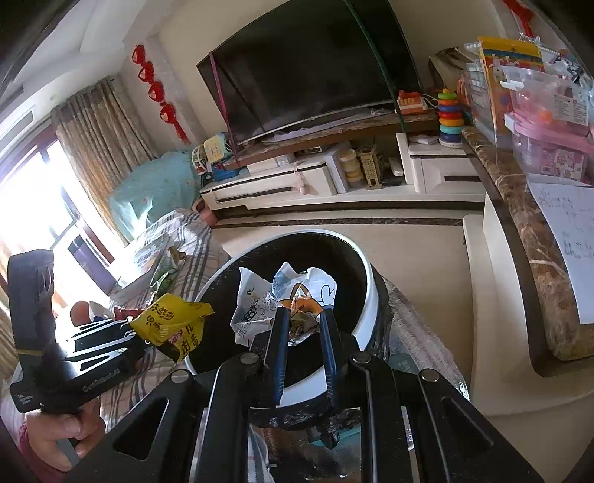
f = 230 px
Please determine whether the point at (327, 431) is closer to the camera than the white wrapper near (267, 301).
a. Yes
b. No

b

How far do you reckon the white wrapper near (267, 301) is from the point at (480, 365)?
a. 31.2 cm
b. 53.1 cm

b

Can you tell if the point at (113, 188) is closer to the camera than the point at (352, 105)?
a. Yes
b. No

b

In terms of depth, which comes first from the camera: the point at (480, 365) or the point at (247, 140)?
a. the point at (247, 140)
b. the point at (480, 365)

b

Quick check: how far is the point at (247, 140) from the point at (113, 188)?
a. 172.4 cm
b. 79.3 cm

a

